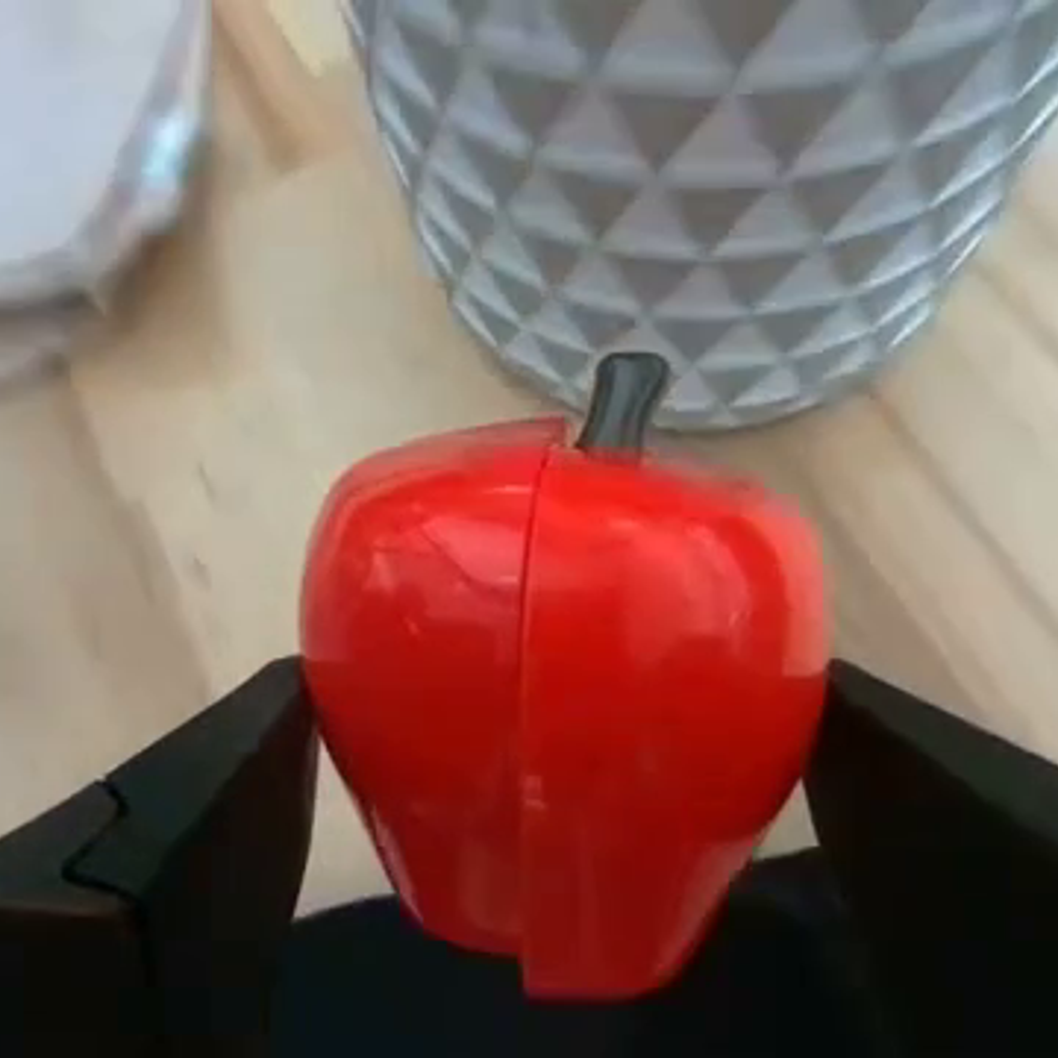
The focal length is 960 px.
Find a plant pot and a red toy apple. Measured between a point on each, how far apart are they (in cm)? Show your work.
Plant pot: pixel (706, 174), depth ≈ 13.4 cm
Red toy apple: pixel (562, 618), depth ≈ 8.0 cm
Gap in the image plane ≈ 6.3 cm
Depth gap = 13.4 - 8.0 = 5.4 cm
Total distance = √(gap in the image plane² + depth gap²) = √(6.3² + 5.4²) = 8.3 cm
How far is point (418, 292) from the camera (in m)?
0.24
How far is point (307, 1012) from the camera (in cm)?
17.5
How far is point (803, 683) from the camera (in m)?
0.09
